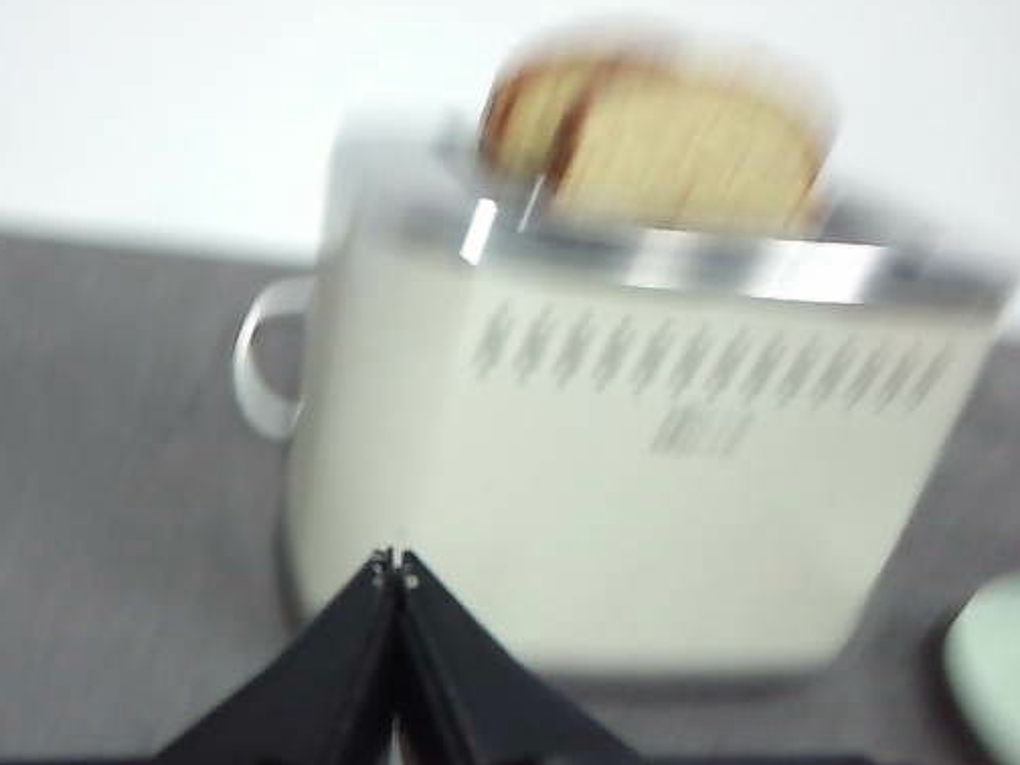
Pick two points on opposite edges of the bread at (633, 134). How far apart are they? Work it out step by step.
Physical size ~ 12.6 cm
Edges: (484, 122), (825, 151)
Apparent size = sqrt((825 - 484)**2 + (151 - 122)**2) = 342 px
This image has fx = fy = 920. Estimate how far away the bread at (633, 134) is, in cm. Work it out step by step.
Distance = focal length * physical size / apparent size = 920 * 12.6 / 342 = 33.9 cm
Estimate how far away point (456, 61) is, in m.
0.749
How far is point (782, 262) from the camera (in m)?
0.290
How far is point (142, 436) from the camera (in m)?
0.498
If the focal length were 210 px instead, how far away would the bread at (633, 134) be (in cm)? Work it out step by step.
Distance = focal length * physical size / apparent size = 210 * 12.6 / 342 = 7.7 cm
